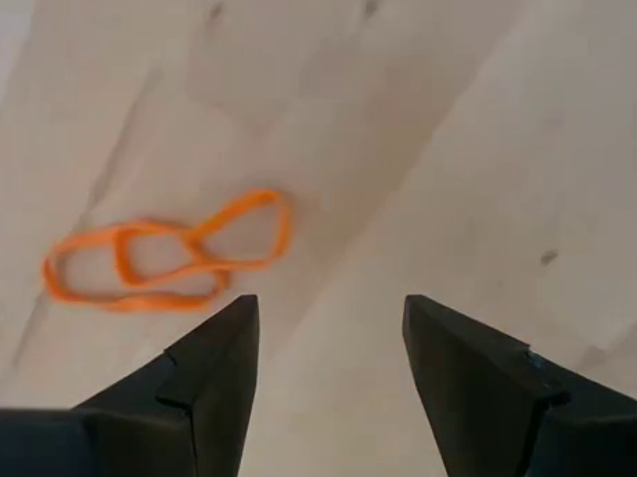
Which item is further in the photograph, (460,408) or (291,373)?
(291,373)

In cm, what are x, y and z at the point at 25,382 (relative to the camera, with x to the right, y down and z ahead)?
(-13.1, 6.4, 19.0)

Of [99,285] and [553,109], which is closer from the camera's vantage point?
[553,109]

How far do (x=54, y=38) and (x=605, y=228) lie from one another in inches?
7.98

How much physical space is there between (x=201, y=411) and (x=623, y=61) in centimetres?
15.6

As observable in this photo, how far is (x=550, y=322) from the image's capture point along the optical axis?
160 mm

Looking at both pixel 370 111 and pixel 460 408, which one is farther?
pixel 370 111

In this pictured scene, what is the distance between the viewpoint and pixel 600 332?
0.521 ft

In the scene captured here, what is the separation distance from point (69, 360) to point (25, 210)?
0.216ft

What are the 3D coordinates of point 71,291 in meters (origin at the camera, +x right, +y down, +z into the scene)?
(-0.102, 0.022, 0.178)

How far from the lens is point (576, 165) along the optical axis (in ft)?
0.488

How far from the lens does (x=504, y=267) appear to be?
158 mm

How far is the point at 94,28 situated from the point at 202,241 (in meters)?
0.085

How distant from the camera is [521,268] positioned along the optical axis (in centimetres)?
15.7

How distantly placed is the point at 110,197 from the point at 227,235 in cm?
4.9

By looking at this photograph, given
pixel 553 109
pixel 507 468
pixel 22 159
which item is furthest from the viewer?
pixel 22 159

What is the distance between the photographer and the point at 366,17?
146 mm

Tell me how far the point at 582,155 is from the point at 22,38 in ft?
0.653

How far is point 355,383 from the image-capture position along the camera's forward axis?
0.173 m

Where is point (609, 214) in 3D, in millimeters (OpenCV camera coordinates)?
(94, -8, 151)

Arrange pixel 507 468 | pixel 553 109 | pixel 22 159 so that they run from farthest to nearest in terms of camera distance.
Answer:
pixel 22 159 > pixel 553 109 > pixel 507 468

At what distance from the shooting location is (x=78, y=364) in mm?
185

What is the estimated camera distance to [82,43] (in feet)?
0.515
